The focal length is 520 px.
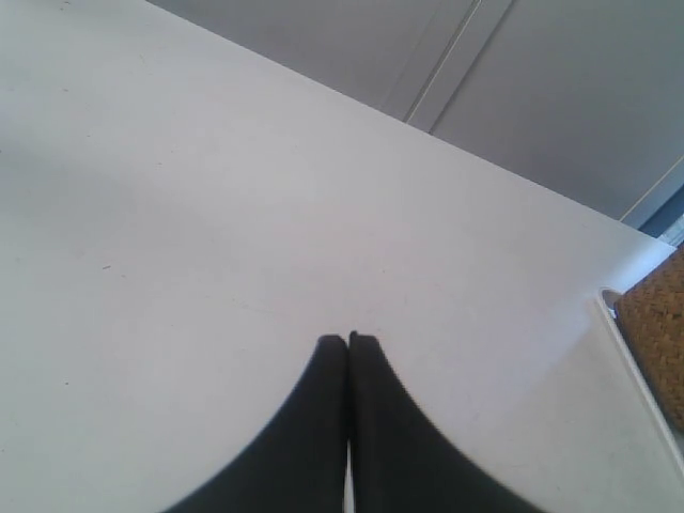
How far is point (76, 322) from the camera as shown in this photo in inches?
10.68

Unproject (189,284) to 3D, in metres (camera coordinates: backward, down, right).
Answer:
(-0.327, 0.032, -0.093)

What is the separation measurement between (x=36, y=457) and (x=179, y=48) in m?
0.496

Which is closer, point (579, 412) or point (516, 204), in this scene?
point (579, 412)

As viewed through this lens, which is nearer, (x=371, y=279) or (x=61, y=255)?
(x=61, y=255)

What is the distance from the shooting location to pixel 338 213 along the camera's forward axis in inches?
18.84

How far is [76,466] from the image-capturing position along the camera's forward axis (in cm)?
22.0

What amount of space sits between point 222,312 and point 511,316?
0.888 ft

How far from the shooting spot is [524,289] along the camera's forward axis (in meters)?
0.524

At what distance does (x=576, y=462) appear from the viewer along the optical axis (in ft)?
1.179

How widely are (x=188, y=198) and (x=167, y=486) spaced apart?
21.7 centimetres

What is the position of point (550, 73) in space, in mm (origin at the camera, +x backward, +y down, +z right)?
(-1005, -302, 399)

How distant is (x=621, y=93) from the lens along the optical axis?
3.345 ft

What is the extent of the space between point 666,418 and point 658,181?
827 mm

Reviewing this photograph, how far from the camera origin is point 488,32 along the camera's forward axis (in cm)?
97.0

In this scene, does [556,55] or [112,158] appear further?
[556,55]

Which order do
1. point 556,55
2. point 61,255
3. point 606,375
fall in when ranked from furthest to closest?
point 556,55 > point 606,375 > point 61,255

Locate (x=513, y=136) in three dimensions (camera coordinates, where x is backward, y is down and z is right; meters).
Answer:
(-1.077, -0.197, 0.353)

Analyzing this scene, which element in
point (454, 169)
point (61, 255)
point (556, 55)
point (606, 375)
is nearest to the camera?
point (61, 255)

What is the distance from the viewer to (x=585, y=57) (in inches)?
38.82

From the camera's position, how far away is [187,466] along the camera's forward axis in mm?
242

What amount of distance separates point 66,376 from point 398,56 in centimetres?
90.0

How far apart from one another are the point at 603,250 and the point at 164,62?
1.958ft
